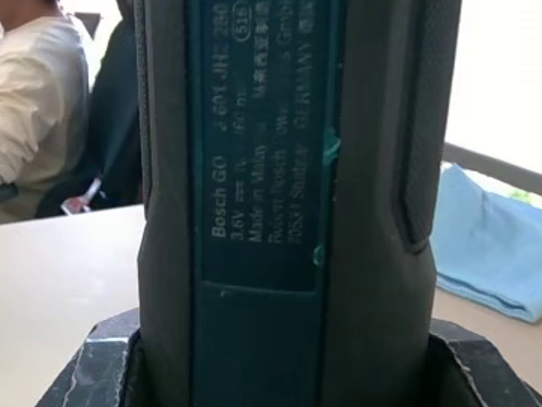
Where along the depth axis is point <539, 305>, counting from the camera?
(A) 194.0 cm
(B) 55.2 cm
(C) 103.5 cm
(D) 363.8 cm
(B)
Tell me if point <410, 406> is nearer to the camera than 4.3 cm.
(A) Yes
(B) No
(B)
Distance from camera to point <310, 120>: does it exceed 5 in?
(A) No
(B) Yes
(A)
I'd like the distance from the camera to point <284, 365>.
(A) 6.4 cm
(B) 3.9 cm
(A)
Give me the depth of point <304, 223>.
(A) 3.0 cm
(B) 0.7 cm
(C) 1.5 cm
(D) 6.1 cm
(D)
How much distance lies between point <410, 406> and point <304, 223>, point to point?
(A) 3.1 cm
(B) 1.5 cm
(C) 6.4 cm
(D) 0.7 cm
(A)
